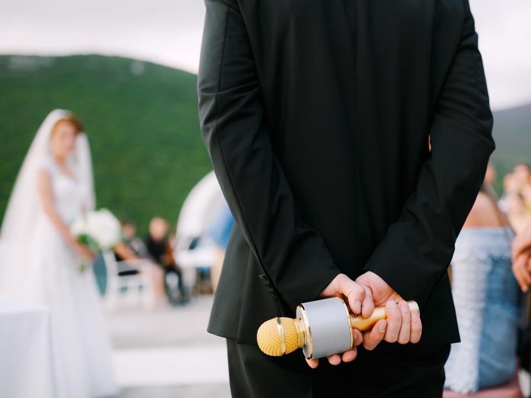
the bouquet of white flowers span across	0.26 m.
